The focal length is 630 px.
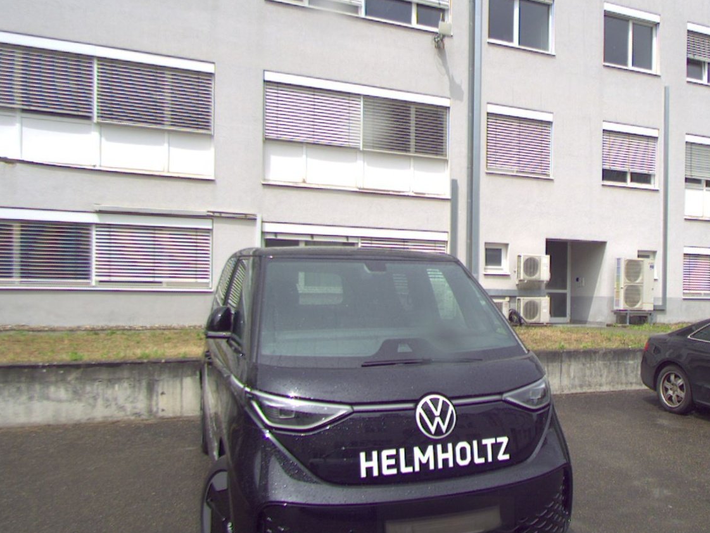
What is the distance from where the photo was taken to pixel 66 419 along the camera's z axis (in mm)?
7569

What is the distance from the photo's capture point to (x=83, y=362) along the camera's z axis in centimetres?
761

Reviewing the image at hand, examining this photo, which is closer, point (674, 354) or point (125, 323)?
point (674, 354)

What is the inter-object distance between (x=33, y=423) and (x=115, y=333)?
4258 mm

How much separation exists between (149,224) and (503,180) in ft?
26.2

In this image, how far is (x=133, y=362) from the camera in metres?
7.76

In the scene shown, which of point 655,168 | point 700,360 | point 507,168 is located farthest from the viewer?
point 655,168

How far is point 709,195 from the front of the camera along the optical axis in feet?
55.8

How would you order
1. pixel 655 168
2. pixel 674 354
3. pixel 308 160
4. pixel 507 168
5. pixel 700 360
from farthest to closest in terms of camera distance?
1. pixel 655 168
2. pixel 507 168
3. pixel 308 160
4. pixel 674 354
5. pixel 700 360

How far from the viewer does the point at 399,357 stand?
3455mm

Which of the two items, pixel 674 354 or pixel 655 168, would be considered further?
pixel 655 168

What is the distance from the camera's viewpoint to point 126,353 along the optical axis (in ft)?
27.9

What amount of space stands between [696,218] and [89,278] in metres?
15.2

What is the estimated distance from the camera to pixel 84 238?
42.4 feet

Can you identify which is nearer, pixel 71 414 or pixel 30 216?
pixel 71 414

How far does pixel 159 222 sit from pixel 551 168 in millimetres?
9243

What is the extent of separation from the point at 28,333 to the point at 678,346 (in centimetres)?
1051

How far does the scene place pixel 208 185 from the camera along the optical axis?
13.5 m

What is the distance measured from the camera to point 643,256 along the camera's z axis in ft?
50.8

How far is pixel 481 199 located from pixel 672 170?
6001 mm

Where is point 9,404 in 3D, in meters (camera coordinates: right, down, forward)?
(-3.73, 1.46, 7.46)

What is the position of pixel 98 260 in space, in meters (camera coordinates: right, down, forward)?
(-4.95, -0.09, 13.29)

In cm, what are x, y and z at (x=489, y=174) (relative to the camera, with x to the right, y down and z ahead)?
(327, -215, 1505)
